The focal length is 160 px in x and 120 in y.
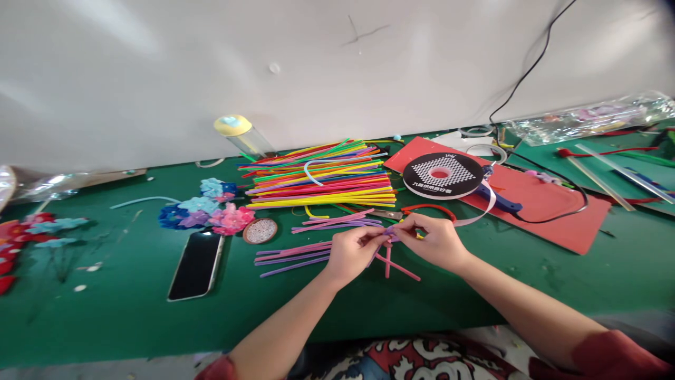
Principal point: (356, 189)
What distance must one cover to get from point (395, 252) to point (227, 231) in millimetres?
336

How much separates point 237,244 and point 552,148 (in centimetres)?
77.2

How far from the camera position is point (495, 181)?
362 millimetres

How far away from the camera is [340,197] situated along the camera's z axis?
0.34 metres

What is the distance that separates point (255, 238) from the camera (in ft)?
1.13

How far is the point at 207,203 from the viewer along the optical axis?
1.177 ft

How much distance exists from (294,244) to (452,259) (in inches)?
10.93

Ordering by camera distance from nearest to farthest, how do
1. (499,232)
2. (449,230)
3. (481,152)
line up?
(449,230) → (499,232) → (481,152)

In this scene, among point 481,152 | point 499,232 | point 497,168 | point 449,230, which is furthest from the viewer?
point 481,152

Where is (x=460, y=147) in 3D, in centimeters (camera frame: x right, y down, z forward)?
(26.5, -14.4, 42.1)

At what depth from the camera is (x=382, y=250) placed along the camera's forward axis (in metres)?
0.29

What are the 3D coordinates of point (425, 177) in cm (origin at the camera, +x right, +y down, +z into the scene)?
(14.6, -3.5, 35.0)

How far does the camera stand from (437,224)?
0.665 ft

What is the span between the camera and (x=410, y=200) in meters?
0.36

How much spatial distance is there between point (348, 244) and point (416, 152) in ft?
1.11

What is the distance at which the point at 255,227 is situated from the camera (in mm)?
360

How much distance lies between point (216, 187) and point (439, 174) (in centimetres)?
50.2

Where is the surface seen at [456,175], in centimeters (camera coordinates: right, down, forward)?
(20.4, -4.0, 33.5)

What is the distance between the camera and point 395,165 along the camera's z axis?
40.5cm

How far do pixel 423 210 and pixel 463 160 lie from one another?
0.17 m

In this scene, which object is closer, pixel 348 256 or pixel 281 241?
pixel 348 256

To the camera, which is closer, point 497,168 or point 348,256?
point 348,256

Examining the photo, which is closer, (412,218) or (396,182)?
(412,218)
